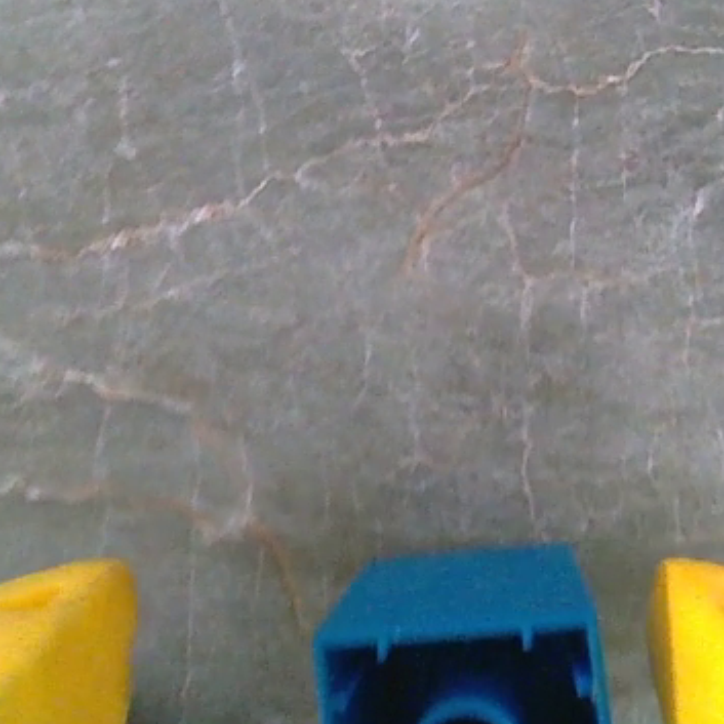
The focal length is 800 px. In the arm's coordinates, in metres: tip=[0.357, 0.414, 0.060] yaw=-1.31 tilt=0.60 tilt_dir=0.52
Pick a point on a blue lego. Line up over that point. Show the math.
Blue lego: pixel (458, 661)
Spot straight below the gripper: (397, 595)
Gap right in the image ≈ 0.007 m
Gap up in the image ≈ -0.008 m
Image right, in the arm's axes = (cos(yaw), sin(yaw)) = (cos(-1.31), sin(-1.31)) = (0.258, -0.966)
Image up, in the arm's axes = (-sin(yaw), cos(yaw)) = (0.966, 0.258)
Move = gap right × image right + gap up × image up = 0.007 × (0.258, -0.966) + (-0.008) × (0.966, 0.258) = (-0.006, -0.009) m
New position = tip + move = (0.357, 0.414) + (-0.006, -0.009) = (0.351, 0.405) m
Distance to move = √((-0.006)² + (-0.009)²) = 0.011 m
Already lined up (within 0.02 m)? 0.011 < 0.02, so yes
